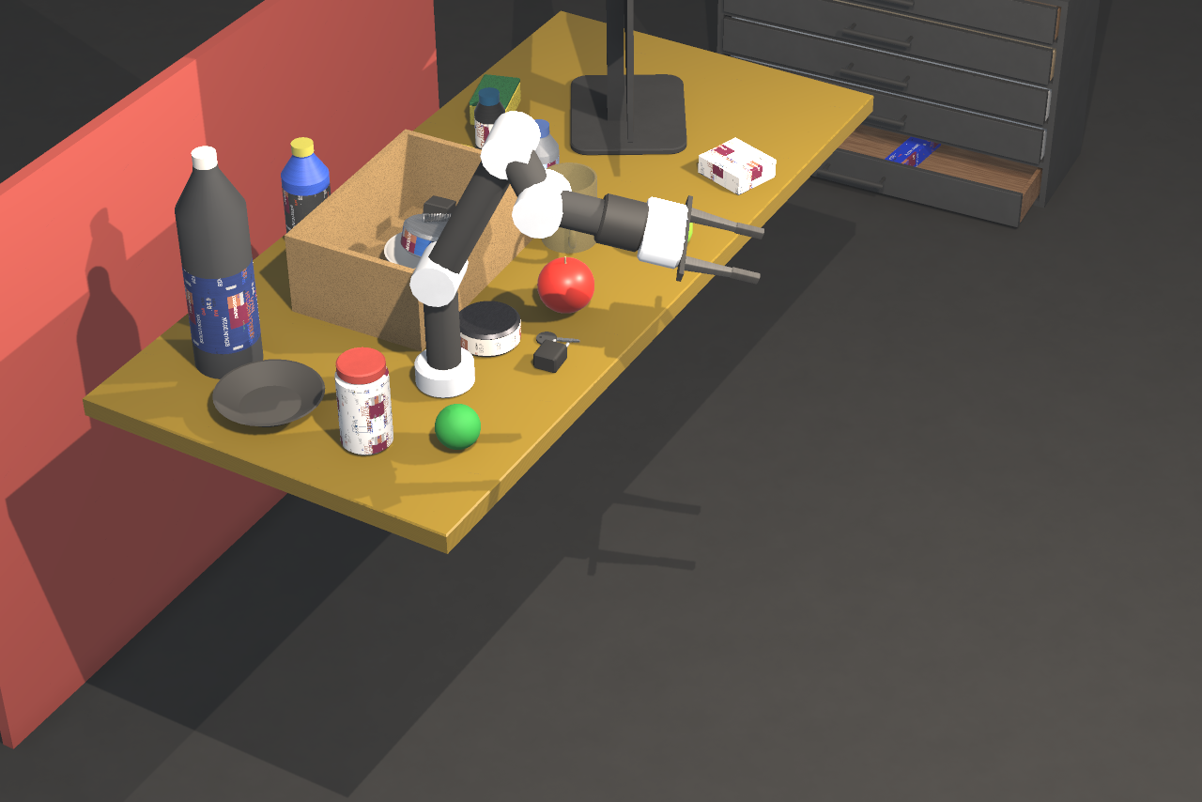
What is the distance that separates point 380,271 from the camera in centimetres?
314.6

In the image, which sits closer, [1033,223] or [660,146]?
[660,146]

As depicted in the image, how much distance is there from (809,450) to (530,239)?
0.989 meters

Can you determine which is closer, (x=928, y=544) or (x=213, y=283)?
(x=213, y=283)

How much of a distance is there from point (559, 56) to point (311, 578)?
3.030ft

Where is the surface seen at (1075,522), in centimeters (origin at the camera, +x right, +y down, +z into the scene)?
(78.1, 20.0, 405.5)

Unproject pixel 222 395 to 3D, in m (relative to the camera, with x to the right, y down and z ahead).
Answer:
(-0.475, -0.006, 3.090)

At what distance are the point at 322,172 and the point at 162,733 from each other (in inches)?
36.45

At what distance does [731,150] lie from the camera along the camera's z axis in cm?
352.4

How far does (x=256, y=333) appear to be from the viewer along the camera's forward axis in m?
3.140

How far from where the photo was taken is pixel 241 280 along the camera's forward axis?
3.072 meters

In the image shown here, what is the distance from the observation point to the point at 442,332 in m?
3.064

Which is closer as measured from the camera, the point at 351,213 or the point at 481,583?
the point at 351,213

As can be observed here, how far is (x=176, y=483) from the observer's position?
3829 millimetres

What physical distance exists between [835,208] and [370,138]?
1157 mm

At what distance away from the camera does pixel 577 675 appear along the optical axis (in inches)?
148.64

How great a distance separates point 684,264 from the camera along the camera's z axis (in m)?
2.874
